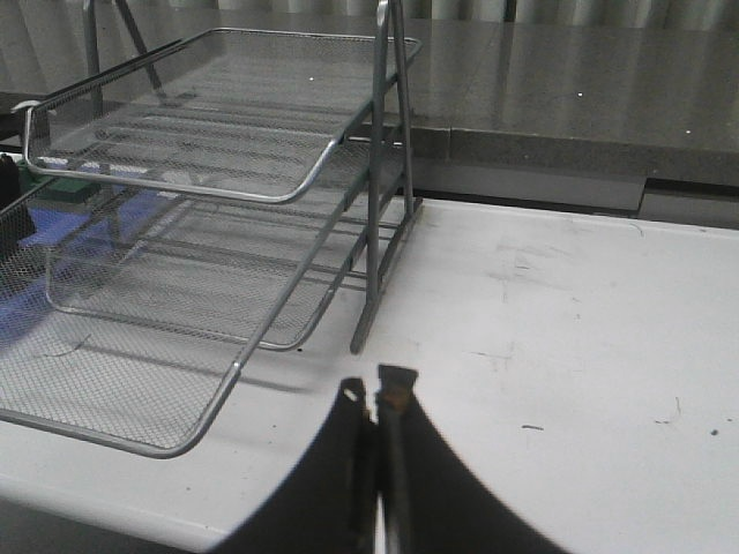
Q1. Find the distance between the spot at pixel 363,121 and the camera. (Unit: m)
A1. About 0.442 m

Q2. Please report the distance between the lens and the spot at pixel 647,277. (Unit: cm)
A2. About 57.4 cm

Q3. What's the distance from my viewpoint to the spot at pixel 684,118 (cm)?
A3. About 67.6 cm

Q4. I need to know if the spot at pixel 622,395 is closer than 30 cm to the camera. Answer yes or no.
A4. No

